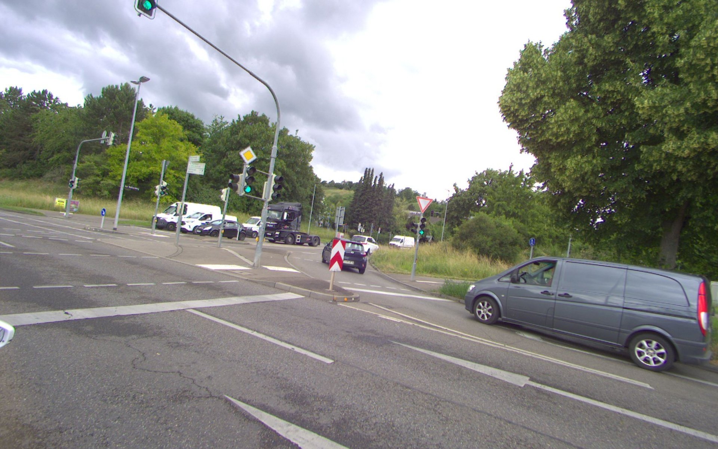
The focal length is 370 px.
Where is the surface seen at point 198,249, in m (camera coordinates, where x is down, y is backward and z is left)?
(0.62, -15.96, 7.04)

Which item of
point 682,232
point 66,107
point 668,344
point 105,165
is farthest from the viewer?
point 66,107

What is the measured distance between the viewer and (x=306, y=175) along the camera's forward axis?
6453cm

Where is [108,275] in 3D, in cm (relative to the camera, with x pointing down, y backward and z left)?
(84, -774, 529)

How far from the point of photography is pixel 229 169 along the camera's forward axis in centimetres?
5574

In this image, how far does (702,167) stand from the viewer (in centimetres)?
736

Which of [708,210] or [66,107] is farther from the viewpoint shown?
[66,107]

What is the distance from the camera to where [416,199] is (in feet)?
58.7

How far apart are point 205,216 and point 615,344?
3093cm

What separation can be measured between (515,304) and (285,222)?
2647 cm

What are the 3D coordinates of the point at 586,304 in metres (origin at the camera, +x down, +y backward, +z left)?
(1.36, -7.44, -4.56)

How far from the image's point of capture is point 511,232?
86.3 ft

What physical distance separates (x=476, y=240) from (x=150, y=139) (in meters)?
42.8

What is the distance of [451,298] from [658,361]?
7197mm

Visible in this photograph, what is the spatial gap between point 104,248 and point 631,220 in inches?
669

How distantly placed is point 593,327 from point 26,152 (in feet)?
238

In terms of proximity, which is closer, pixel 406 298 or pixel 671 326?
pixel 671 326

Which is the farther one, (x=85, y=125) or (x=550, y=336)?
(x=85, y=125)

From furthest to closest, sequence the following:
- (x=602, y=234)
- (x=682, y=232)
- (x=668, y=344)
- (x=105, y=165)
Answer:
(x=105, y=165)
(x=602, y=234)
(x=682, y=232)
(x=668, y=344)

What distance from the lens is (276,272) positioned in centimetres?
1207

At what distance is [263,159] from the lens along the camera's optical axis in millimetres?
60141

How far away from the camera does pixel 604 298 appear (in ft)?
23.8

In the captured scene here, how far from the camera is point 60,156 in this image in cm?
4876
